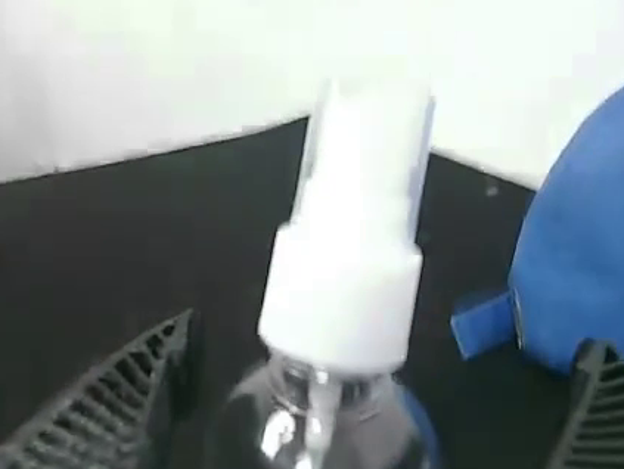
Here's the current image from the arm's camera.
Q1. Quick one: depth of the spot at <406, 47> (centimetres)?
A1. 47.3cm

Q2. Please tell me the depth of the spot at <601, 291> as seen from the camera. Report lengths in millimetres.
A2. 263mm

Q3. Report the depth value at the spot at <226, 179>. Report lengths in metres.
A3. 0.393m

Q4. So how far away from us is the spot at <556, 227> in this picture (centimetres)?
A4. 27.7cm

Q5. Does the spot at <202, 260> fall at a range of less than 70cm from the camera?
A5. Yes

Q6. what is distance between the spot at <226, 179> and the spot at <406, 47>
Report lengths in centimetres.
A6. 17.2cm

